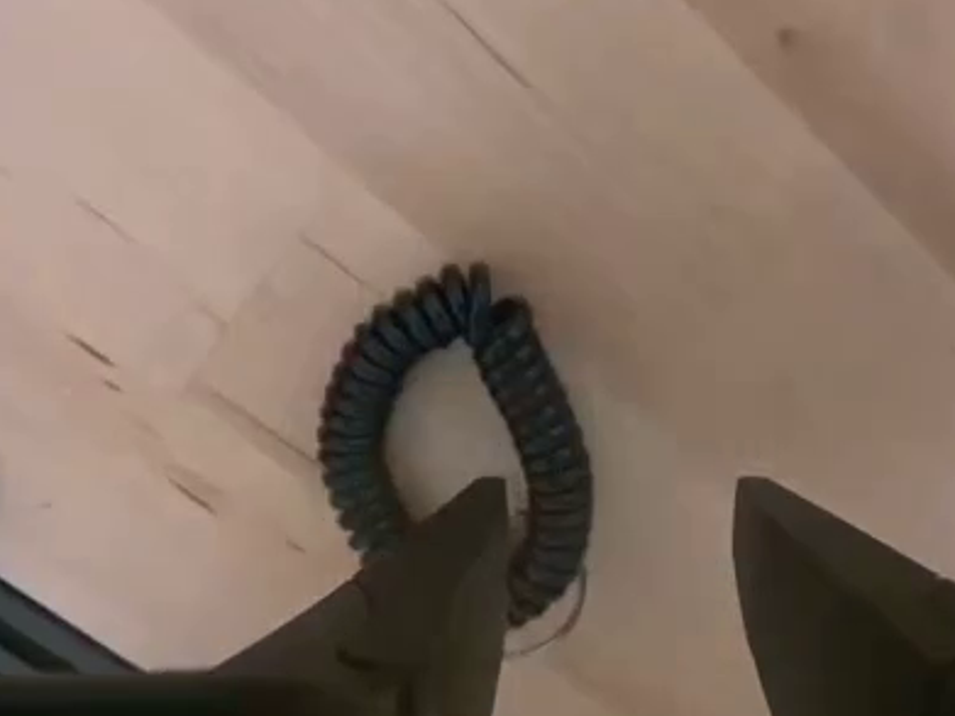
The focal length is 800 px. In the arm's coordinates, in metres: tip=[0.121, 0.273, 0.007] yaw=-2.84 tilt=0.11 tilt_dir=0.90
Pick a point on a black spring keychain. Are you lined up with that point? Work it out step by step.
Black spring keychain: at (443, 311)
Spot straight below the gripper: (628, 448)
Gap right in the image ≈ -0.027 m
Gap up in the image ≈ 0.024 m
Image right, in the arm's axes = (cos(yaw), sin(yaw)) = (cos(-2.84), sin(-2.84)) = (-0.955, -0.297)
Image up, in the arm's axes = (-sin(yaw), cos(yaw)) = (0.297, -0.955)
Move = gap right * image right + gap up * image up = -0.027 * (-0.955, -0.297) + 0.024 * (0.297, -0.955) = (0.033, -0.015) m
New position = tip + move = (0.121, 0.273) + (0.033, -0.015) = (0.154, 0.258) m
Distance to move = sqrt(0.033^2 + (-0.015)^2) = 0.036 m
Lined up (within 0.02 m)? 0.036 >= 0.02, so no
